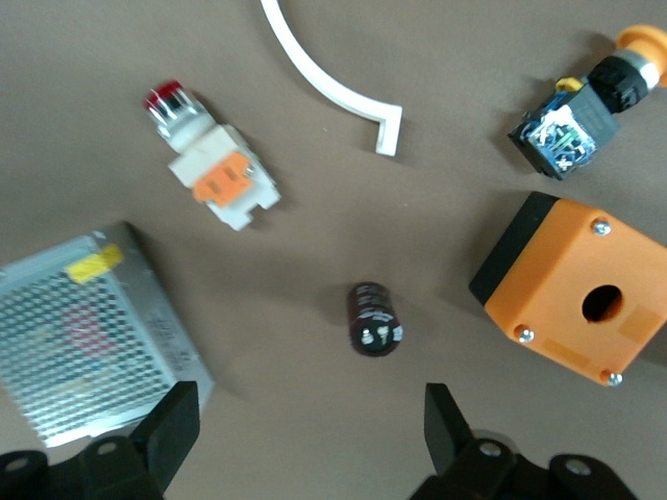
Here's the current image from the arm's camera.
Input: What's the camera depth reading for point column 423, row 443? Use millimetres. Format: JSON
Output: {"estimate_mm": 306}
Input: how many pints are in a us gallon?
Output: There are 8 pints in a us gallon.
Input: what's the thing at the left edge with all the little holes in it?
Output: It's a metal power supply with a perforated cover.
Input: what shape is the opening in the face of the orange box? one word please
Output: round
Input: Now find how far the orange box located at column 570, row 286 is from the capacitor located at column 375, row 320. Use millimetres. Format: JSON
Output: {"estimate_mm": 100}
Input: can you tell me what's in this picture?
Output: A robot gripper's black fingers reach over a grey-brown surface with scattered electrical parts, including a metal power supply, an orange and black box, a small dark cylinder, a curved white strip and a couple of switch-like components.
